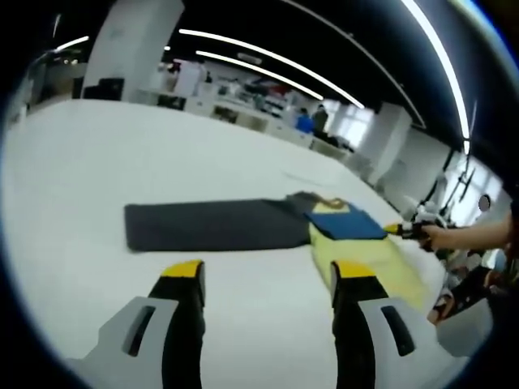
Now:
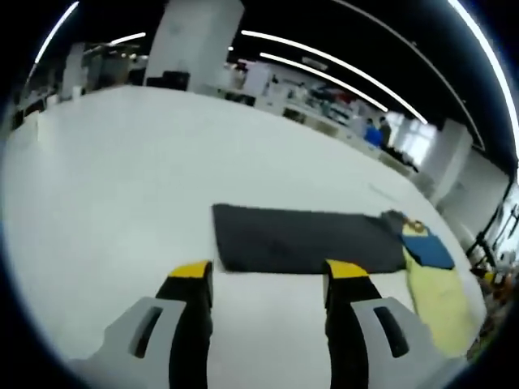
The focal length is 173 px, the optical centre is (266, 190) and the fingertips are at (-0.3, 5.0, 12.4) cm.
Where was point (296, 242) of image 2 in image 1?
[193, 229]
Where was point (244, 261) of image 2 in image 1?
[146, 247]
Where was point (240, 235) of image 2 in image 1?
[144, 228]
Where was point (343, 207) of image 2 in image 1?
[250, 194]
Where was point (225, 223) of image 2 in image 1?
[134, 220]
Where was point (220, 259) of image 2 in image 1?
[128, 250]
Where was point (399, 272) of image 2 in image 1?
[302, 247]
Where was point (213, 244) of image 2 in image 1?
[123, 238]
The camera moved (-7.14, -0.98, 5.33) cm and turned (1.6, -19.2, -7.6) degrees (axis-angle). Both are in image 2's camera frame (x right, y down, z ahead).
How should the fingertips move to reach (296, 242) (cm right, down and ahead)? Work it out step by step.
In image 1: (193, 229)
Lens distortion: too large to triangulate
Estimated depth ≈ 19.5 cm
Right of the camera ≈ 3.5 cm
Down from the camera ≈ 6.1 cm
From the fingertips = (right, down, depth) - fingertips = (3.5, 6.1, 19.5) - (-0.3, 5.0, 12.4) = (3.8, 1.1, 7.1) cm
If I closed now, would that point be between the fingertips? no
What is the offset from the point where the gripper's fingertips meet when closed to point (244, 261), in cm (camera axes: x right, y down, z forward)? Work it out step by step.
In image 1: (146, 247)
Lens distortion: too large to triangulate
Estimated depth ≈ 15.4 cm
Right of the camera ≈ -2.1 cm
Down from the camera ≈ 6.7 cm
From the fingertips = (right, down, depth) - fingertips = (-2.1, 6.7, 15.4) - (-0.3, 5.0, 12.4) = (-1.8, 1.7, 3.0) cm
If I closed now, would that point be between the fingertips? no
